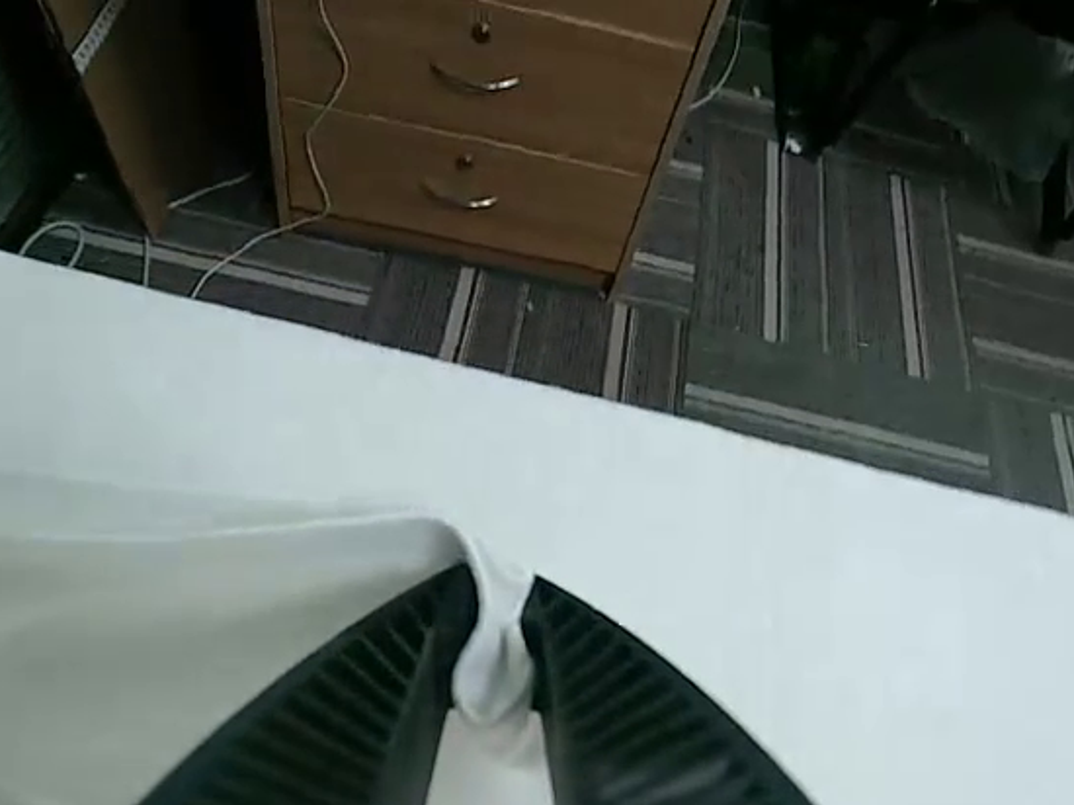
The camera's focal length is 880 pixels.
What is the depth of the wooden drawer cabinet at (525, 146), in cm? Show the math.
Actual size ≈ 57.6 cm
Edge pixels: (272, 146), (670, 146)
Size in pixels = 670 - 272 = 398 px
Distance = focal length · actual size / size in pixels = 880 · 57.6 / 398 = 127.4 cm
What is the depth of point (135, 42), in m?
1.21
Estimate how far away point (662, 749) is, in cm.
9.6
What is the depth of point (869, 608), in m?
0.33
